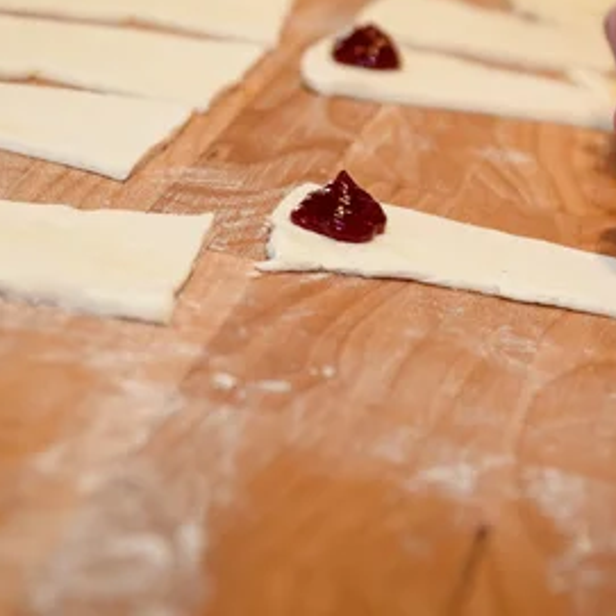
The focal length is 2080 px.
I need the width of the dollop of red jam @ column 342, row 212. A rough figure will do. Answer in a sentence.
I'd say 3 cm.

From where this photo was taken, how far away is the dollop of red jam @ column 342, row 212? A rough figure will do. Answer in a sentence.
The camera is 61 cm from the dollop of red jam @ column 342, row 212.

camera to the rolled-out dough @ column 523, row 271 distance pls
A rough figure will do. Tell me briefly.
Somewhere near 61 cm.

